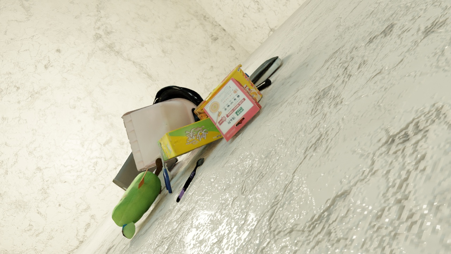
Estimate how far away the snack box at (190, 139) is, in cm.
97.5
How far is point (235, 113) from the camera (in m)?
0.78
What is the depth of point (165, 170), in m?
0.95
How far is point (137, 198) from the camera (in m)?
0.92
